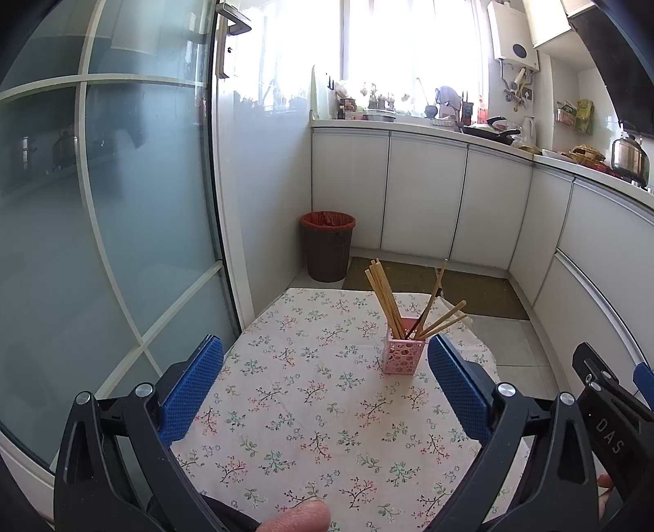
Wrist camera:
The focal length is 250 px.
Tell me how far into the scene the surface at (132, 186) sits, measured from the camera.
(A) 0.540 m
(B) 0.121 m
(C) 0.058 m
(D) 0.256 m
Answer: (D) 0.256 m
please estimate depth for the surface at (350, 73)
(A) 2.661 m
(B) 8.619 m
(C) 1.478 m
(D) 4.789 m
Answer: (C) 1.478 m
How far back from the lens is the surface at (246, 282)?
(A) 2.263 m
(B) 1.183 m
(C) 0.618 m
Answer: (C) 0.618 m
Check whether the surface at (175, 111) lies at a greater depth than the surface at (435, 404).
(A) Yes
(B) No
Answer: (B) No
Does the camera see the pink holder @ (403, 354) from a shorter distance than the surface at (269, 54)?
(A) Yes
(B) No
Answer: (A) Yes
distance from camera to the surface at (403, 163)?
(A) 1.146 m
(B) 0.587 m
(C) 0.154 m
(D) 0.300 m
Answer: (A) 1.146 m
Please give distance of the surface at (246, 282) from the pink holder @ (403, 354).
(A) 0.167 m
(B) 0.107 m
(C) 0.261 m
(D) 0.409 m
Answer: (D) 0.409 m
